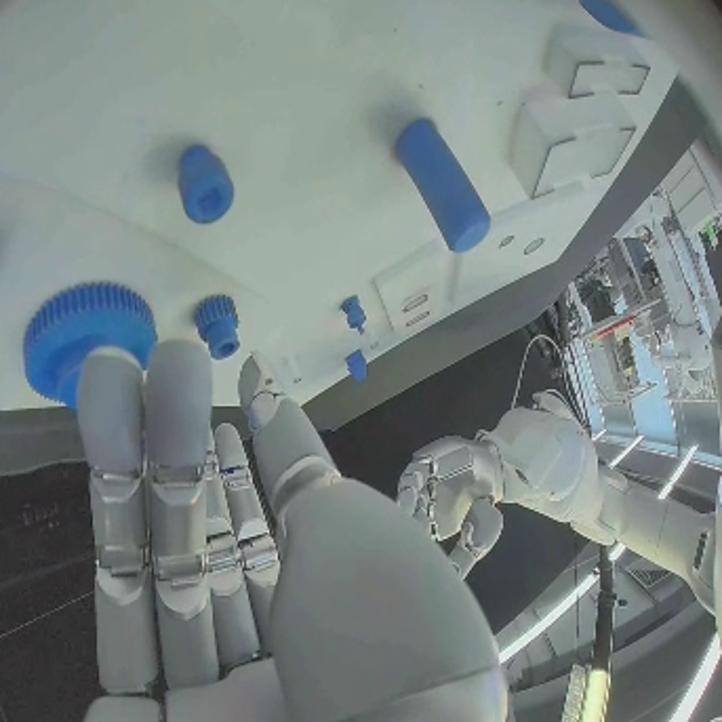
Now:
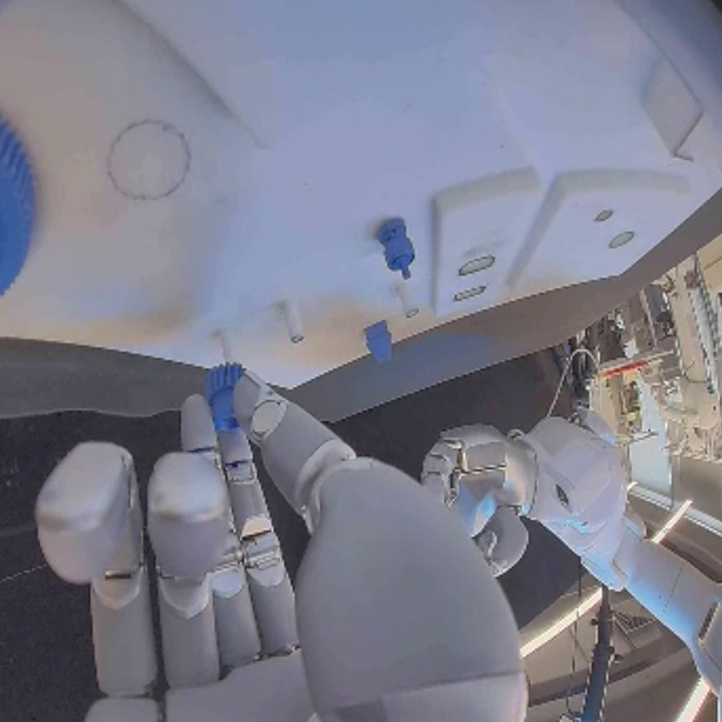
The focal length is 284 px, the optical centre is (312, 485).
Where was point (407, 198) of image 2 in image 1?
[355, 283]
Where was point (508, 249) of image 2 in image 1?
[435, 287]
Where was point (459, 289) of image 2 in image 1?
[408, 319]
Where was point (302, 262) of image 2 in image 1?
[293, 334]
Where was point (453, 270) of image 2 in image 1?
[399, 311]
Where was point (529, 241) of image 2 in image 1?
[452, 275]
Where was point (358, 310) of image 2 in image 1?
[338, 349]
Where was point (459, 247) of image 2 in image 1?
[398, 298]
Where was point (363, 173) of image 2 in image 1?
[325, 283]
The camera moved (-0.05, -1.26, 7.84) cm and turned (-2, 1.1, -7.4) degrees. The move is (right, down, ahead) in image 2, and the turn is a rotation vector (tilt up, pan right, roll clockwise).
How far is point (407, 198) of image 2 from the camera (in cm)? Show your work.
Same point in image 1: (355, 283)
Lens distortion: too large to triangulate
Estimated depth ≈ 9.7 cm
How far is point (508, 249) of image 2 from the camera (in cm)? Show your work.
Same point in image 1: (435, 287)
Lens distortion: too large to triangulate
Estimated depth ≈ 13.0 cm
